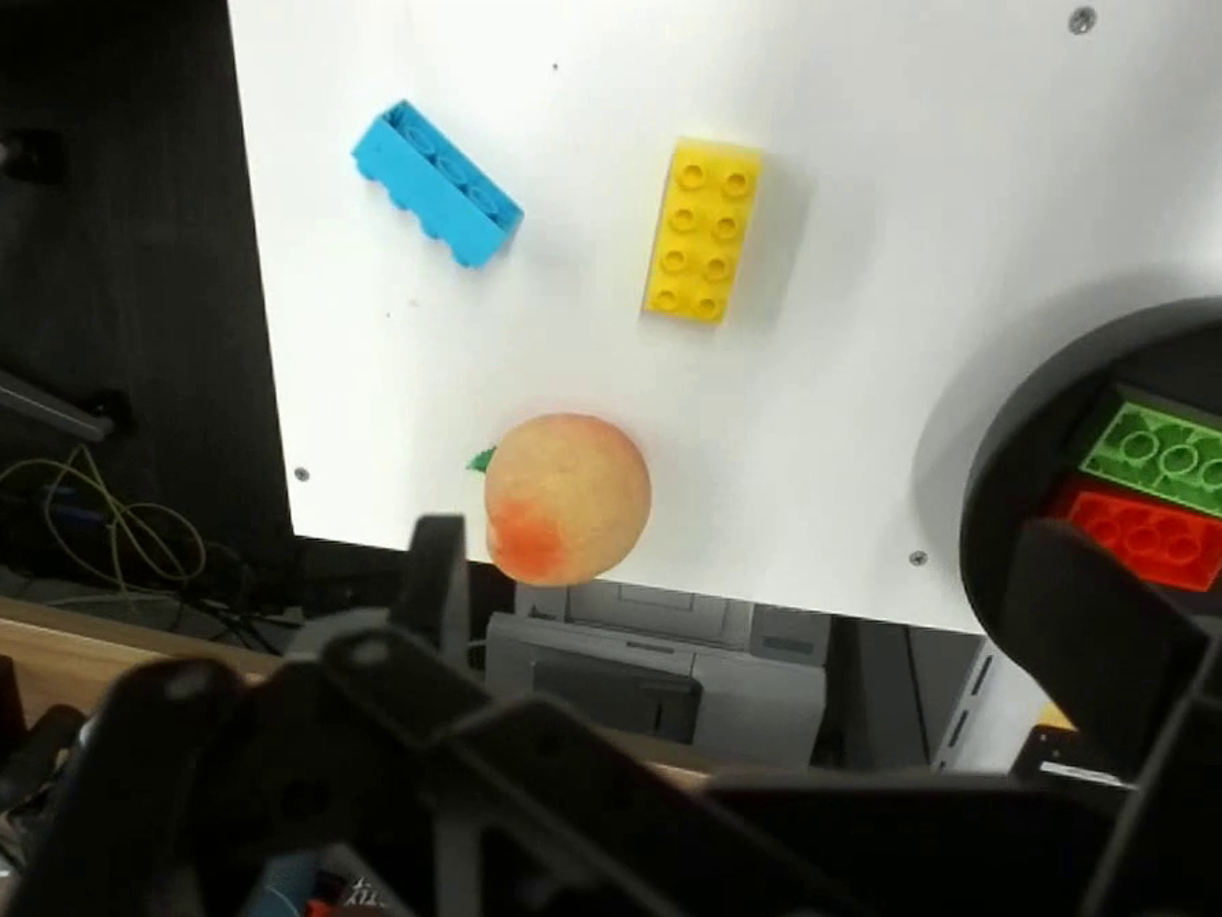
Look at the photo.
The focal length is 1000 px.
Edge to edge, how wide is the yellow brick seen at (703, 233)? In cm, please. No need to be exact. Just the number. 3
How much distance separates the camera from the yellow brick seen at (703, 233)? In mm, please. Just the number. 380
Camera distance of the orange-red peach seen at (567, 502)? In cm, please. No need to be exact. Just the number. 40
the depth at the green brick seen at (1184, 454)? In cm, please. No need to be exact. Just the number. 40
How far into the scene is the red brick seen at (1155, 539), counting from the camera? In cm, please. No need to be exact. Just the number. 41
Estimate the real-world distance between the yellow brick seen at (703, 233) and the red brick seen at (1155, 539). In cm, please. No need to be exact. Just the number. 23
